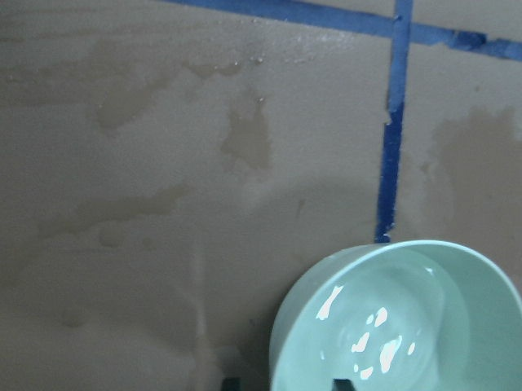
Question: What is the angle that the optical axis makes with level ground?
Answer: 76°

